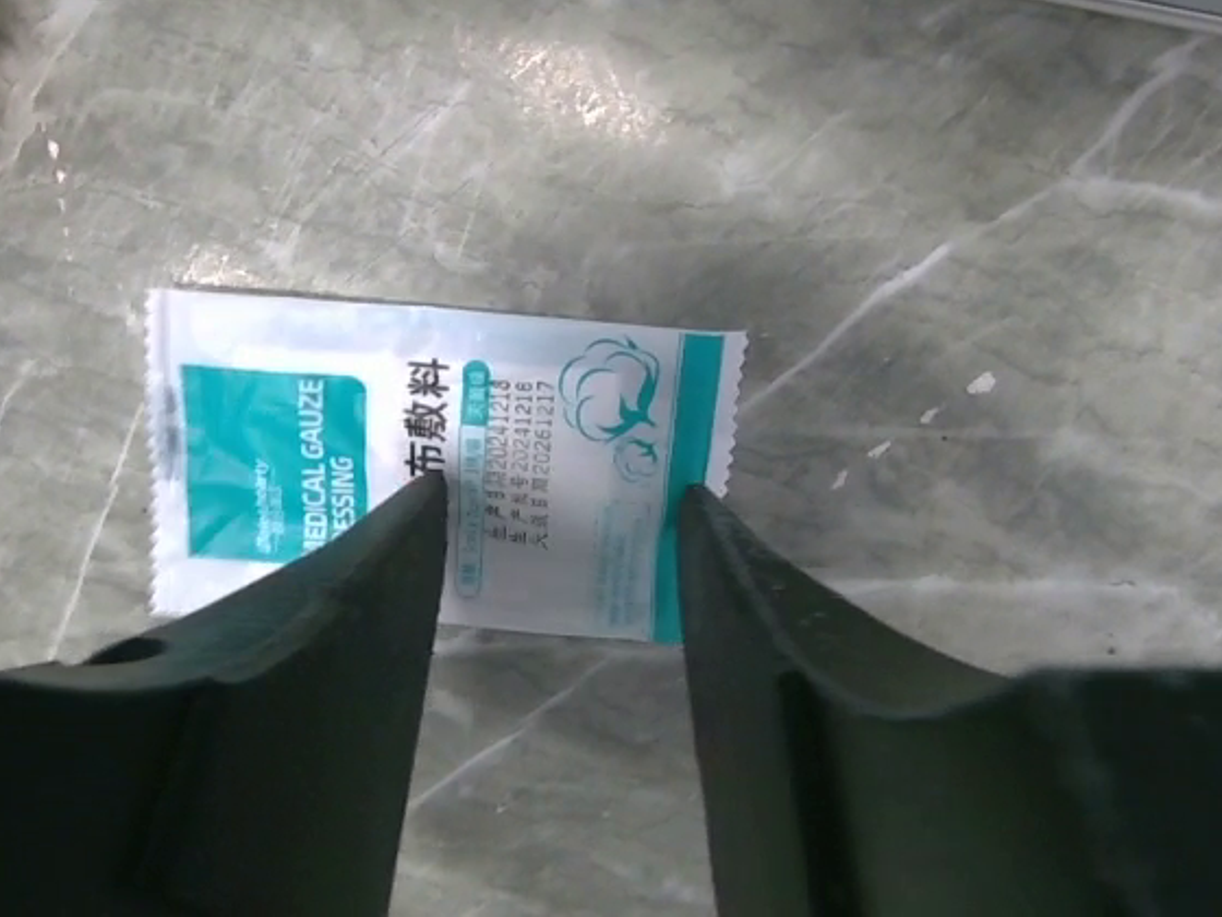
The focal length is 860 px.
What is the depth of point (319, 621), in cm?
8.6
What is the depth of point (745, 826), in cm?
8.3
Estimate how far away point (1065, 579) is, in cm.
15.5
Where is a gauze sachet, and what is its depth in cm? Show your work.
Position in the image: (295, 409)
Endpoints: (153, 449), (726, 482)
Apparent span = √((726 − 153)² + (482 − 449)²) = 574 px
Real span ≈ 10.2 cm
Depth = focal length × real span / apparent span = 860 × 10.2 / 574 = 15.3 cm
